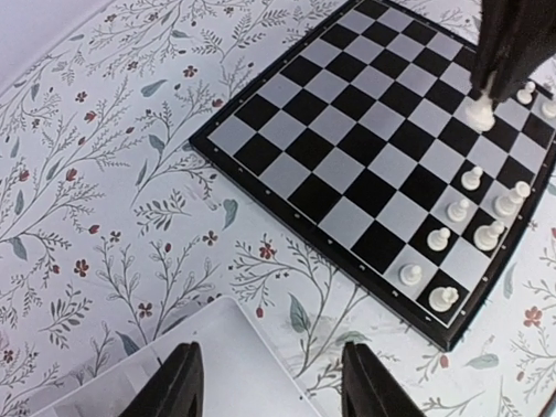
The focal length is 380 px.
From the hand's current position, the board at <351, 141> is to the right.
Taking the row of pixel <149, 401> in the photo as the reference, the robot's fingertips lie above it.
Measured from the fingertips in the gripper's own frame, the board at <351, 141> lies 3 inches right, 1 inch down and 9 inches forward.
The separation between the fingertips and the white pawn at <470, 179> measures 10 inches.
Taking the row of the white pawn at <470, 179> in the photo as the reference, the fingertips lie below it.
